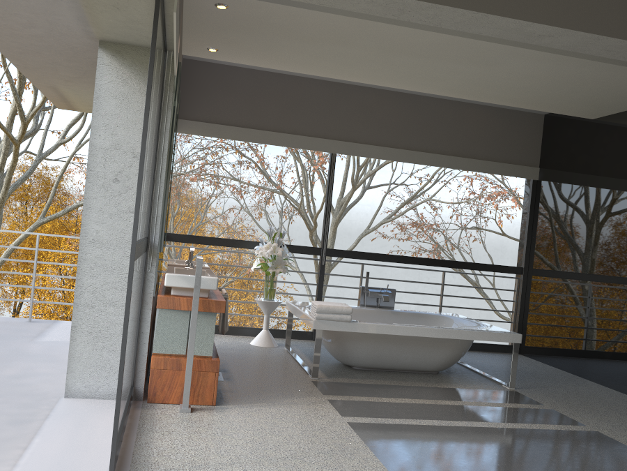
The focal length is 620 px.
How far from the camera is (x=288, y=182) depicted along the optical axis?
28.9 feet

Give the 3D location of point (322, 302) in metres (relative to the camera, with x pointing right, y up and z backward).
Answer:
(0.08, -0.59, -5.42)

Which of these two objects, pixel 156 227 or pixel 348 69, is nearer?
pixel 156 227

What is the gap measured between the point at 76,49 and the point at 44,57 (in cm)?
48

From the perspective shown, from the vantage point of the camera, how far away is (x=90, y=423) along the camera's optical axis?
11.6 ft

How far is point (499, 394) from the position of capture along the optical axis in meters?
5.35

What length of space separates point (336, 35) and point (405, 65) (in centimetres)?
87

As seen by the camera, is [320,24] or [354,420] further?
[320,24]

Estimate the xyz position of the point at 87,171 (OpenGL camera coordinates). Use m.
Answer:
(-1.46, 0.41, -3.97)

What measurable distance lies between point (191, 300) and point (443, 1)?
2.39m

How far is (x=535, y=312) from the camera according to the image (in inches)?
295

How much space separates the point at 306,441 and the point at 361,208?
5.58m

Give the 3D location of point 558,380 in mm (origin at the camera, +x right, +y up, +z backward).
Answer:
(2475, -1465, -6253)

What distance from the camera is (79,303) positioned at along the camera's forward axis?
3972mm

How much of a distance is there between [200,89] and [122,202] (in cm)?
312

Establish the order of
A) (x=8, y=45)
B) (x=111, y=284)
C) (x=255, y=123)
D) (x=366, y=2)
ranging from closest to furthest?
(x=366, y=2), (x=111, y=284), (x=8, y=45), (x=255, y=123)

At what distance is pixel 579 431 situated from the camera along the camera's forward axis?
4.42 metres

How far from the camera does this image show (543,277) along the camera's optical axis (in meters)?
7.41

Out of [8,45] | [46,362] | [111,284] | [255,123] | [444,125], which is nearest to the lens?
[111,284]

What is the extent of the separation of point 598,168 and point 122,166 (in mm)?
5029

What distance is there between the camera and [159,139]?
4063mm

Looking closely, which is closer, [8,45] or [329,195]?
[8,45]

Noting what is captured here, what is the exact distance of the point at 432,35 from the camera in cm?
465
